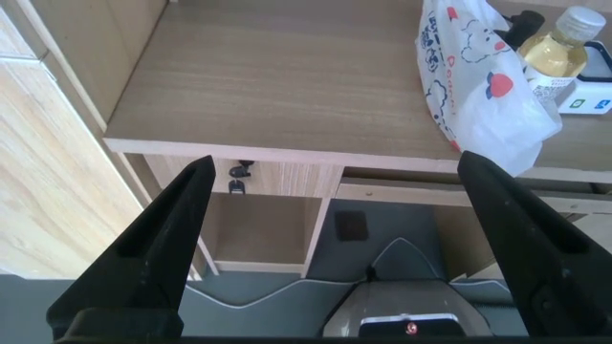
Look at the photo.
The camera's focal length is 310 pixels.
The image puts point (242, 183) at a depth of 46.8 centimetres.
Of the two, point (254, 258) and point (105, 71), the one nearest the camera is point (105, 71).
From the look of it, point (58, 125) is 37.8 centimetres from the camera.
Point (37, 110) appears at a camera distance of 35.8 centimetres.
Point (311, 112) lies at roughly 45.3 centimetres from the camera.
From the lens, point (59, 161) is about 43.9 centimetres away.
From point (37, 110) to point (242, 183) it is 25.7 centimetres.
